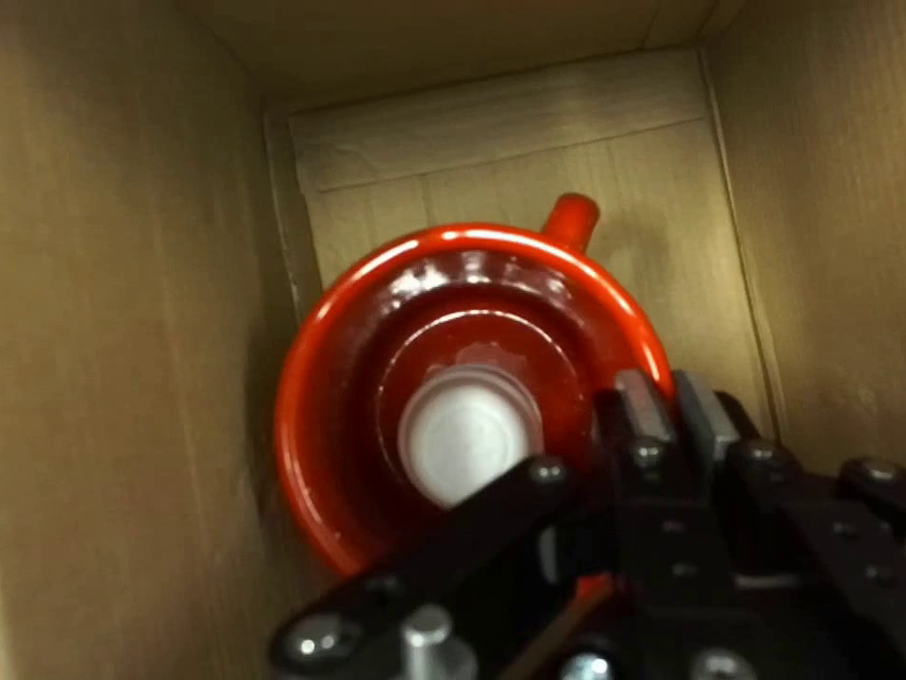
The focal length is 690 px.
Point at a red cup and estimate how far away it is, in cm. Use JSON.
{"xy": [493, 325], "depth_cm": 18.2}
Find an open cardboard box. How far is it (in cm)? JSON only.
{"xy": [145, 331], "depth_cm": 13.9}
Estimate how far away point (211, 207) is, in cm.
17.5
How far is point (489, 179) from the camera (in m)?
0.246
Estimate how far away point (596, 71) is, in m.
0.249
